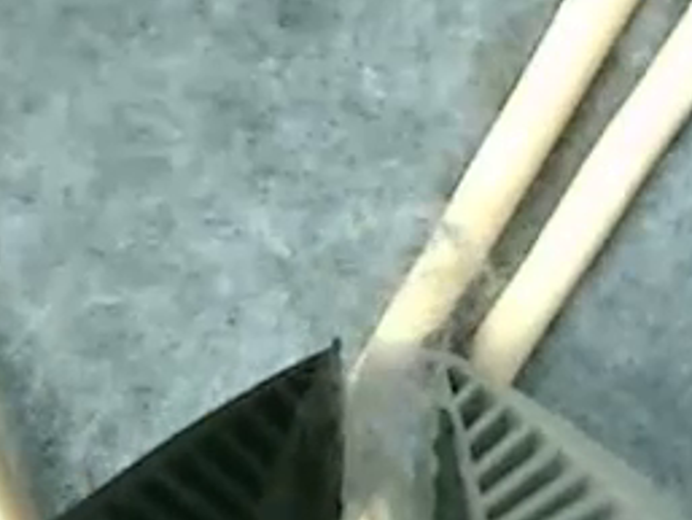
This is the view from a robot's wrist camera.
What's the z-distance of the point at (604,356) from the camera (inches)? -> 4.9 inches
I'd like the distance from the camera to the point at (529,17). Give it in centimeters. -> 10.8 centimeters
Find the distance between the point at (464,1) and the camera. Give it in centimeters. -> 10.8 centimeters
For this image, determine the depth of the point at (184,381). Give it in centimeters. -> 12.9 centimeters
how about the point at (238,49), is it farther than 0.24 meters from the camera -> No
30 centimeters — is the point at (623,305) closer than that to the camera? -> Yes
